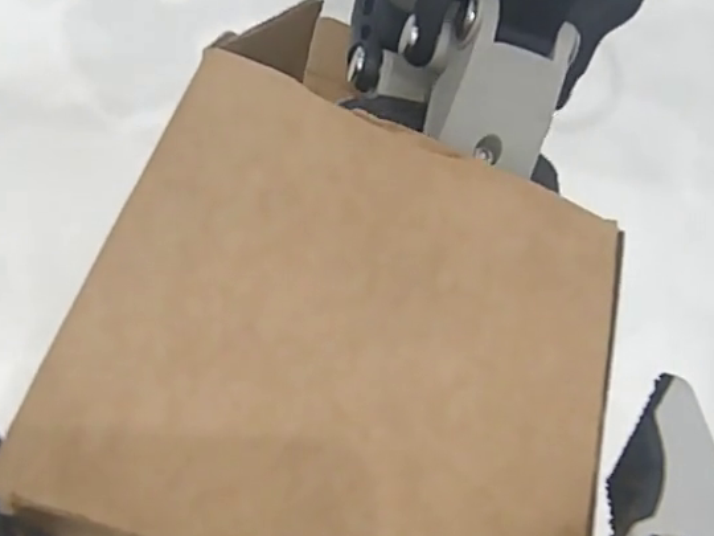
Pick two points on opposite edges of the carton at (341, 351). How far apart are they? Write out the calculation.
True size ≈ 8.3 cm
Edge pixels: (111, 231), (596, 485)
Size in the image = √((596 − 111)² + (485 − 231)²) = 547 px
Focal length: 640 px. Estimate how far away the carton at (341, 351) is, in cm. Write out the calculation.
Depth = focal length × true size / size in the image = 640 × 8.3 / 547 = 9.7 cm
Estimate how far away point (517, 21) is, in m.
0.112
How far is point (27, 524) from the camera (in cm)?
8.3
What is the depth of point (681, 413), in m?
0.106
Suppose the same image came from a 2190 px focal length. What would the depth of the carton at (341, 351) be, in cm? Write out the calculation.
Depth = focal length × true size / size in the image = 2190 × 8.3 / 547 = 33.2 cm
